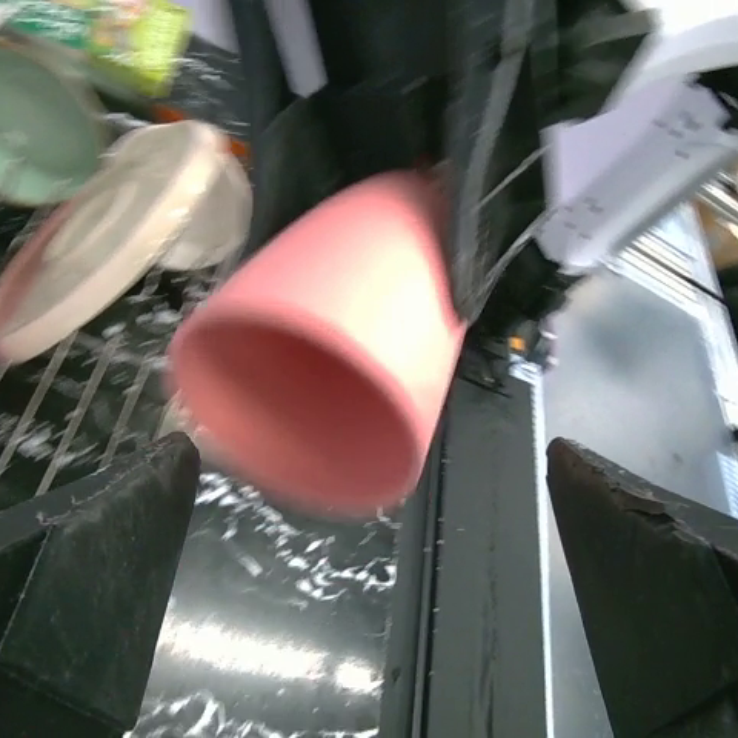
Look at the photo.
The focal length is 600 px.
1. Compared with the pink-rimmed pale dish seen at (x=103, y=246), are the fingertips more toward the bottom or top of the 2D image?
Bottom.
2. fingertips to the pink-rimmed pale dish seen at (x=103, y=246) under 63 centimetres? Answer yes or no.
Yes.
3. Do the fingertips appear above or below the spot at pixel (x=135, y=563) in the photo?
Above.
